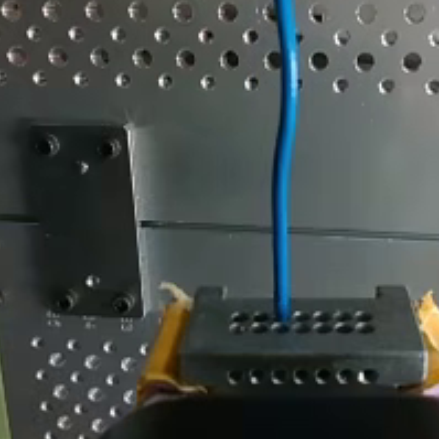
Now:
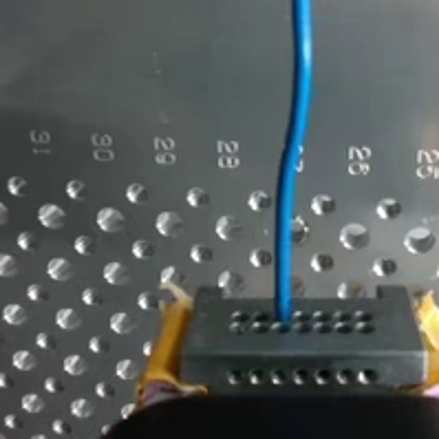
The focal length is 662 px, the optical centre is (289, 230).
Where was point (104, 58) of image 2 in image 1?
[245, 282]
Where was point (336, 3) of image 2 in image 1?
[383, 258]
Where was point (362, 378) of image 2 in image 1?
moved
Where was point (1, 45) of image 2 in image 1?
[183, 273]
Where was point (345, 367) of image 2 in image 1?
moved
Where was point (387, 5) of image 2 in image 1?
[412, 260]
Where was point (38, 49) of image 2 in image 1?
[206, 276]
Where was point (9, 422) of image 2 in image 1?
out of view
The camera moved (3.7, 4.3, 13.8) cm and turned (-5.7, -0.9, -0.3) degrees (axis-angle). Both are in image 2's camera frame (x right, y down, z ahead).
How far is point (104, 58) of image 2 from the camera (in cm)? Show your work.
Match in image 1: (245, 282)
Lens distortion: small
With the camera's turn undone = (245, 282) rotated by (5.7, 0.9, 0.3) degrees = (255, 216)
Shift in y = 216 - 58 = 158 px
Pixels from centre = 216 - 230 = -14 px
Depth = (focal length * move down - pixels from centre * move ahead) / shift = (662 * 4.3 - (-14) * 13.8) / 158 = (2846.6 - (-193.2)) / 158 = 3039.8 / 158 = 19.2 cm
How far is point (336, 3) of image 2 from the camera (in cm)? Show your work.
Match in image 1: (383, 258)
Lens distortion: small
With the camera's turn undone = (383, 258) rotated by (5.7, 0.9, 0.3) degrees = (394, 193)
Shift in y = 193 - 3 = 190 px
Pixels from centre = 193 - 230 = -37 px
Depth = (focal length * move down - pixels from centre * move ahead) / shift = (662 * 4.3 - (-37) * 13.8) / 190 = (2846.6 - (-510.6)) / 190 = 3357.2 / 190 = 17.7 cm
